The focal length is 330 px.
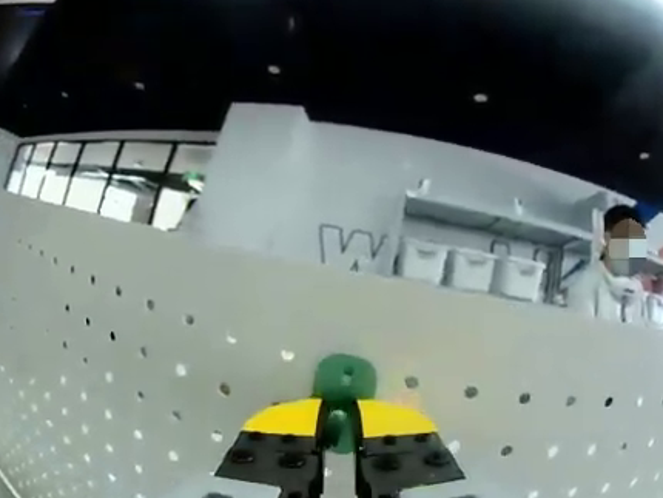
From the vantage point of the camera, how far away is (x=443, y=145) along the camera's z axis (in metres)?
2.65

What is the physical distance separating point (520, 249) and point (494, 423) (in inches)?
110.31

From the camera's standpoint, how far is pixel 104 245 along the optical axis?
0.16 meters

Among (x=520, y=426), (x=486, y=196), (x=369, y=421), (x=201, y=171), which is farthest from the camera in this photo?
(x=201, y=171)

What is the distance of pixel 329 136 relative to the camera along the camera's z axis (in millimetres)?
2849

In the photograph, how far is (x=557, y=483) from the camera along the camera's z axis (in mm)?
99

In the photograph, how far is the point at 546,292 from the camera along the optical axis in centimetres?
229.7

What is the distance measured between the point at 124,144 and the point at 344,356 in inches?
191.26

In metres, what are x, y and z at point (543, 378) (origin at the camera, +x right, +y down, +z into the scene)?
(0.091, 0.056, 0.111)

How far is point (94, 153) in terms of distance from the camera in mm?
3766

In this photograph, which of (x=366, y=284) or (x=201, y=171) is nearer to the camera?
(x=366, y=284)

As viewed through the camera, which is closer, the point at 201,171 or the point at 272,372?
the point at 272,372

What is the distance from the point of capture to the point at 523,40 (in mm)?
1461

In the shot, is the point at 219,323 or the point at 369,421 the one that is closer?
the point at 369,421

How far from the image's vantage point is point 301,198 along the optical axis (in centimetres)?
277.9

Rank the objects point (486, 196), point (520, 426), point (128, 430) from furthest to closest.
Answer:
point (486, 196) → point (128, 430) → point (520, 426)

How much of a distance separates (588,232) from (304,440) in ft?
8.97

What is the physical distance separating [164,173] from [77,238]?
3.98m

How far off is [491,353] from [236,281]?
113 mm

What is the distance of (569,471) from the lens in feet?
0.32

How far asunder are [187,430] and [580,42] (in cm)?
240.0

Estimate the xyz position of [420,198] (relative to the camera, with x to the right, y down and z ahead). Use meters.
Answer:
(0.571, -0.329, 2.040)

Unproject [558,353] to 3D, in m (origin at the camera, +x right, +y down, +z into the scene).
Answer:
(0.098, 0.046, 0.111)
